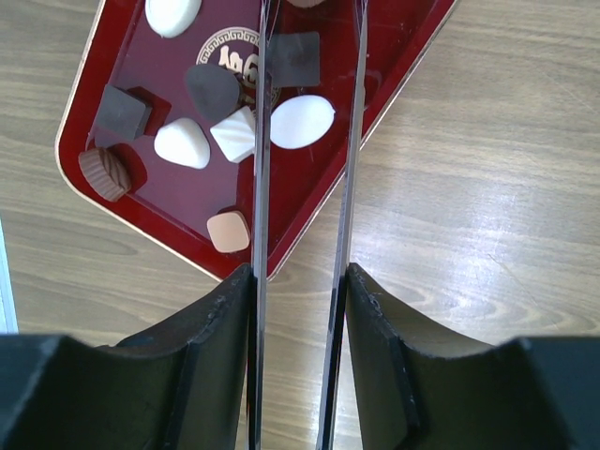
The spot at pixel (56, 300) sits 30.7 cm from the camera.
The spot at pixel (235, 52) and the spot at pixel (560, 203) sit about 22.0 cm from each other.
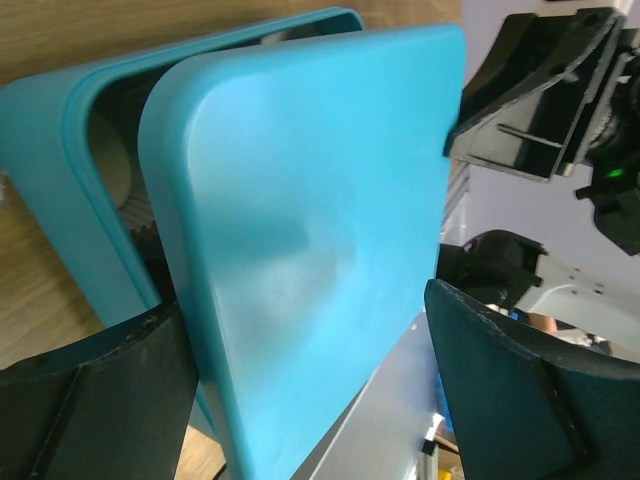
The spot at pixel (76, 281) sits 16.4 cm from the camera.
The spot at pixel (88, 304) and the spot at pixel (552, 121) sit about 27.0 cm from each other.
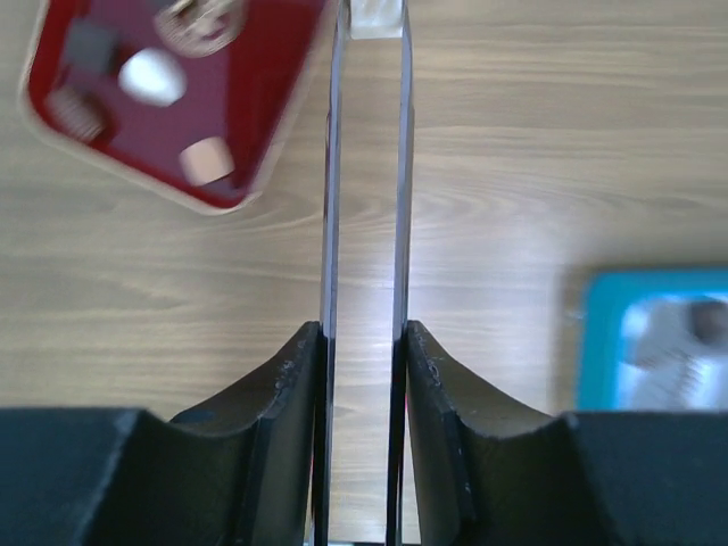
The spot at pixel (213, 504) sits 5.5 cm from the camera.
The spot at pixel (662, 344) and the spot at pixel (679, 155) sit about 14.1 cm from each other.
